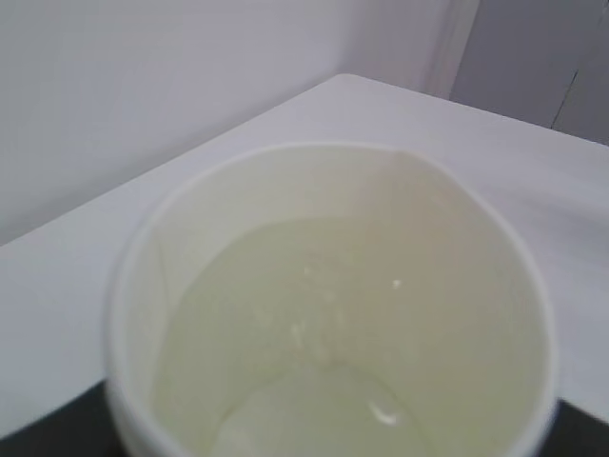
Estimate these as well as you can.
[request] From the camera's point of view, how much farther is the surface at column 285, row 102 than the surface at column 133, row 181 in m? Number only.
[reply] 0.211
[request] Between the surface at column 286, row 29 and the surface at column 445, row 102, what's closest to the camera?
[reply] surface at column 286, row 29
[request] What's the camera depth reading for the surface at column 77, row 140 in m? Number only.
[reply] 0.348
